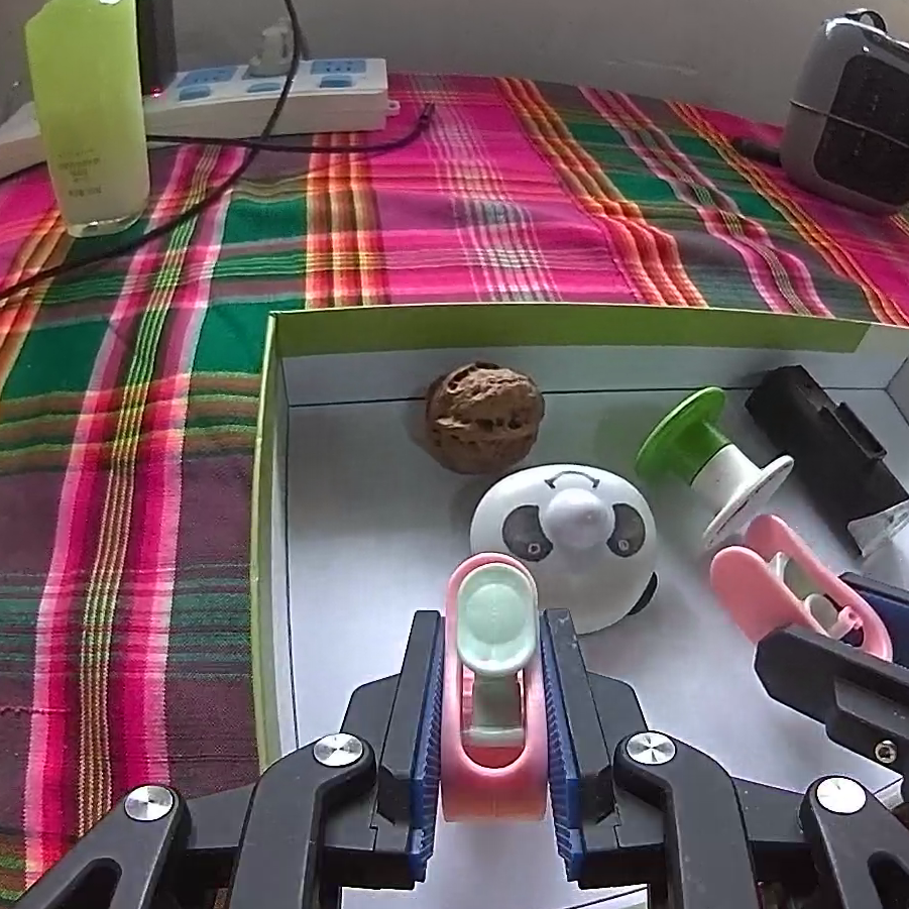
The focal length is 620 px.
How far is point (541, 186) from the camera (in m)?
0.28
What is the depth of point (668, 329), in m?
0.18
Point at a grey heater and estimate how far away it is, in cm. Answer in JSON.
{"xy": [862, 114], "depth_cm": 30.2}
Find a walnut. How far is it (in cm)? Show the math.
Position in the image: (485, 417)
Endpoints: (424, 413), (539, 425)
Apparent span = √((539 - 424)² + (425 - 413)²) = 116 px
Physical span ≈ 3.0 cm
Distance = focal length · physical span / apparent span = 620 · 3.0 / 116 = 16.0 cm
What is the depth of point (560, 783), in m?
0.08
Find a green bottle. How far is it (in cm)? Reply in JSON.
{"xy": [87, 77], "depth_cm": 16.9}
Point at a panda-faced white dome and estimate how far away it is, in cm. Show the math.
Position in the image: (564, 546)
Endpoints: (501, 479), (649, 592)
Apparent span = √((649 - 501)² + (592 - 479)²) = 186 px
Physical span ≈ 4.5 cm
Distance = focal length · physical span / apparent span = 620 · 4.5 / 186 = 15.0 cm
